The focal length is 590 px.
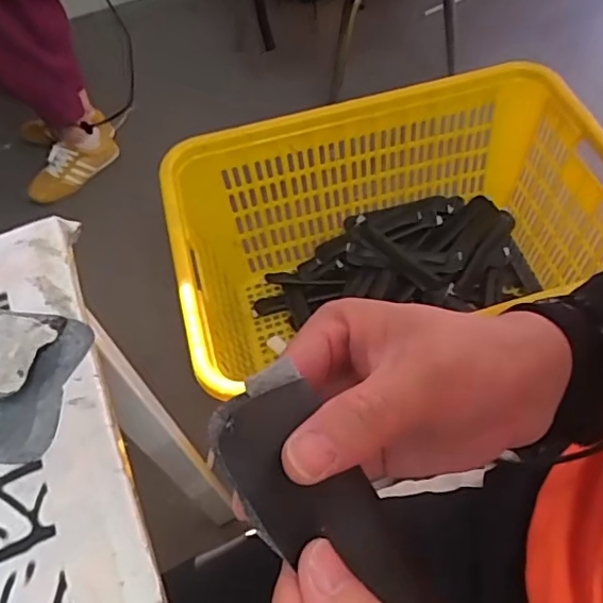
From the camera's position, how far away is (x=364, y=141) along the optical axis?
116.5 cm

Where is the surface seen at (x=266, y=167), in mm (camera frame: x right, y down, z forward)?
(-63, -262, 1142)

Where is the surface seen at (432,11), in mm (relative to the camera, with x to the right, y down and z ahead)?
(481, -1061, 2074)

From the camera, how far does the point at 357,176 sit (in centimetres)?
123.6

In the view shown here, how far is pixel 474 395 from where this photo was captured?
225 mm

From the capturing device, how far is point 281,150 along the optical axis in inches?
43.97

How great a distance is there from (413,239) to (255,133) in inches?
16.31

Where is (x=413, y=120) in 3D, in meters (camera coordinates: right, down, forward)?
(0.225, -0.362, 1.147)

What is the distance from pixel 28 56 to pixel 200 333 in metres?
0.843

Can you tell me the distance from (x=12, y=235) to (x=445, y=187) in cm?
106.3

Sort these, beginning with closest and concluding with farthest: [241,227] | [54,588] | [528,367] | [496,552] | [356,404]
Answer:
1. [356,404]
2. [528,367]
3. [54,588]
4. [496,552]
5. [241,227]

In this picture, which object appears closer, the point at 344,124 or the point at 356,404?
the point at 356,404

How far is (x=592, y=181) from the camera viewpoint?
1.064m

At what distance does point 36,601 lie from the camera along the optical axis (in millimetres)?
329

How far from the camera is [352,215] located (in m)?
1.308

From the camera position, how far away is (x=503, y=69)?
1139mm

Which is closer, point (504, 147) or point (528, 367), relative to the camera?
point (528, 367)

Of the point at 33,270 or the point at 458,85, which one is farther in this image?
the point at 458,85

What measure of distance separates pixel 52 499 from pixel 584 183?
3.457 ft

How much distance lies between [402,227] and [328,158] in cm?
22.8

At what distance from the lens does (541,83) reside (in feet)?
3.744

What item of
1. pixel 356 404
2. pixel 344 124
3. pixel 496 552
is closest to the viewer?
pixel 356 404

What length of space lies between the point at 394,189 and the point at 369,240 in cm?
13.5
